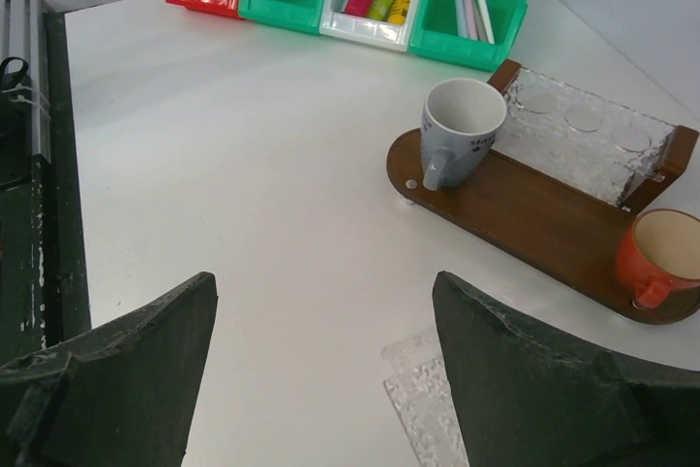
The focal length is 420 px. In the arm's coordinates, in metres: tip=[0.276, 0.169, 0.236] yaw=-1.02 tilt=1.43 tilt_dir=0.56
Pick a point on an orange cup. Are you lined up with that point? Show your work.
Orange cup: pixel (671, 255)
Where the gripper would land, going straight down: (342, 396)
Offset right in the image ≈ 0.258 m
Offset up in the image ≈ 0.089 m
Image right, in the arm's axes = (cos(yaw), sin(yaw)) = (cos(-1.02), sin(-1.02)) = (0.523, -0.852)
Image up, in the arm's axes = (-sin(yaw), cos(yaw)) = (0.852, 0.523)
Move = offset right × image right + offset up × image up = 0.258 × (0.523, -0.852) + 0.089 × (0.852, 0.523) = (0.211, -0.173) m
Goal = tip + move = (0.276, 0.169) + (0.211, -0.173) = (0.487, -0.004) m
Length of the move = √(0.211² + (-0.173)²) = 0.273 m
Lined up (within 0.02 m)? 0.273 ≥ 0.02, so no
